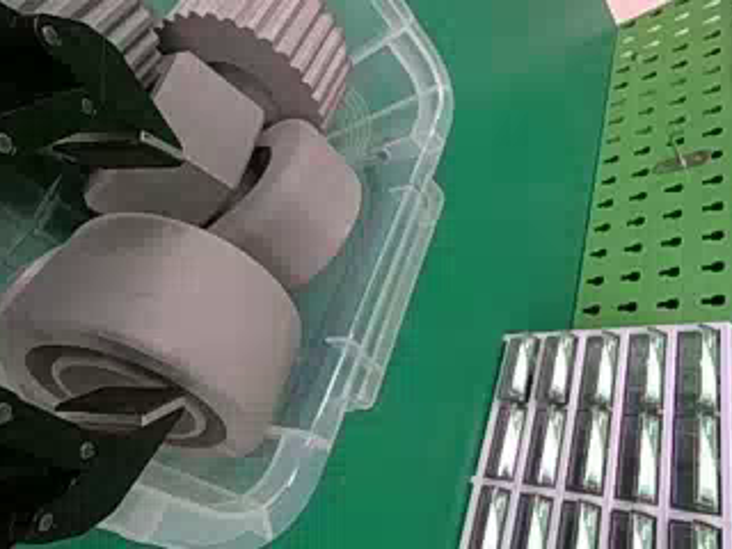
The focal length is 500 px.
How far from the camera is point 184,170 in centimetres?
23.0

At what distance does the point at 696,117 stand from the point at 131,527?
0.90 metres

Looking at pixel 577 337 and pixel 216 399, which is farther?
pixel 577 337

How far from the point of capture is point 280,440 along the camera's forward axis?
0.20 metres

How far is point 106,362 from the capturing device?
0.526 ft

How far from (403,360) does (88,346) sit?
1.048 feet

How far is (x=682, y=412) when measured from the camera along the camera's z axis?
1.273 ft

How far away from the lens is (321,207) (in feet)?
0.82

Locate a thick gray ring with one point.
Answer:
(174, 280)

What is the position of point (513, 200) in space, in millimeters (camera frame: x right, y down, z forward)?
(188, -95, 620)

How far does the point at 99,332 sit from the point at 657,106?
36.81 inches

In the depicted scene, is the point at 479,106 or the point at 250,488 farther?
the point at 479,106

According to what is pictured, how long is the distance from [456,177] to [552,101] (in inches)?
12.46

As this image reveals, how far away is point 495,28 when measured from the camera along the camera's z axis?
25.67 inches

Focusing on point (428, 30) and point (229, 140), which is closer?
point (229, 140)

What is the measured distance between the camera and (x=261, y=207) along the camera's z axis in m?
0.24

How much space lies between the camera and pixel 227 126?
9.58 inches

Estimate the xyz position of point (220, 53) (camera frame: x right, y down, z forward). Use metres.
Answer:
(-0.076, -0.116, 0.263)
